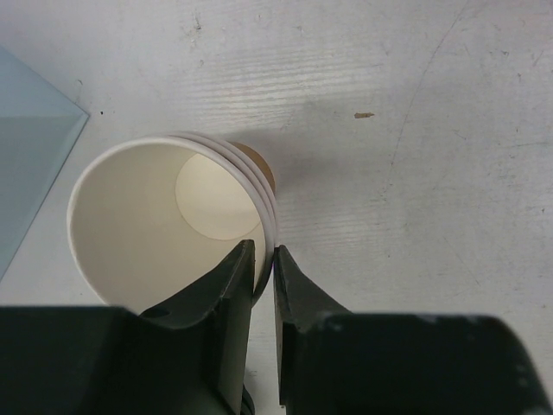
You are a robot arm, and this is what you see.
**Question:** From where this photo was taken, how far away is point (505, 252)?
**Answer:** 240 mm

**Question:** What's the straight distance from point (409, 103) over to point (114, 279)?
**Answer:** 201 mm

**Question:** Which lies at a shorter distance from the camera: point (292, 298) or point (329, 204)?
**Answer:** point (292, 298)

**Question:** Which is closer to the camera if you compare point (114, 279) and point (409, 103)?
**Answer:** point (114, 279)

